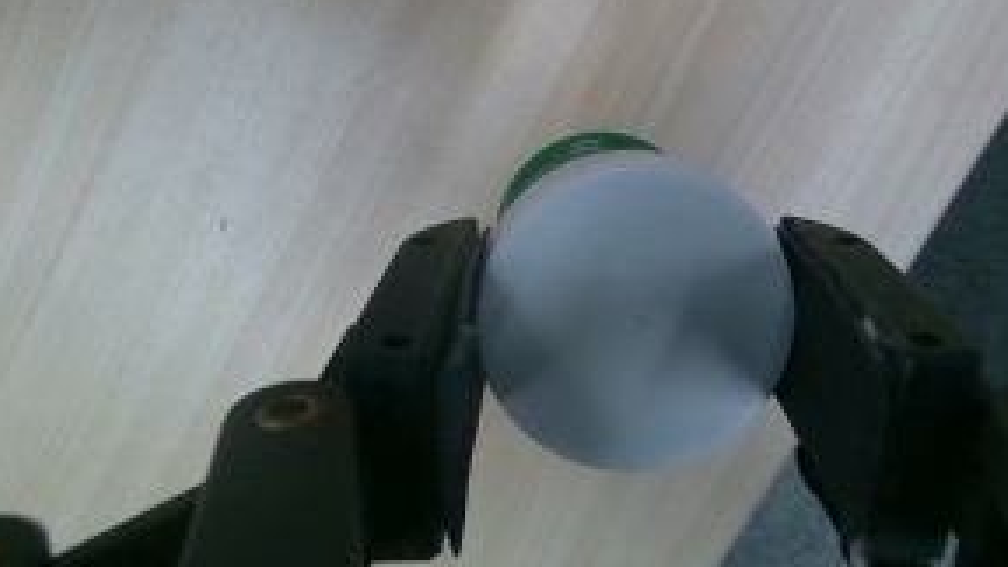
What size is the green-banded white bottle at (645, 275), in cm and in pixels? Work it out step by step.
Physical size ≈ 4.0 cm
Endpoints: (583, 464), (684, 161)
Size in the image = sqrt((684 - 583)^2 + (464 - 161)^2) = 319 px
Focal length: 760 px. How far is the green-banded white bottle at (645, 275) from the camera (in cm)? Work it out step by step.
Distance from the camera = focal length * physical size / size in the image = 760 * 4.0 / 319 = 9.5 cm
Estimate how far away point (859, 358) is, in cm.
7.9
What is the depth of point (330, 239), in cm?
18.6
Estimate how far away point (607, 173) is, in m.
0.092
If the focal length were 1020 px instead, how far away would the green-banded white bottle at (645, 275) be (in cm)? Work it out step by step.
Distance from the camera = focal length * physical size / size in the image = 1020 * 4.0 / 319 = 12.8 cm
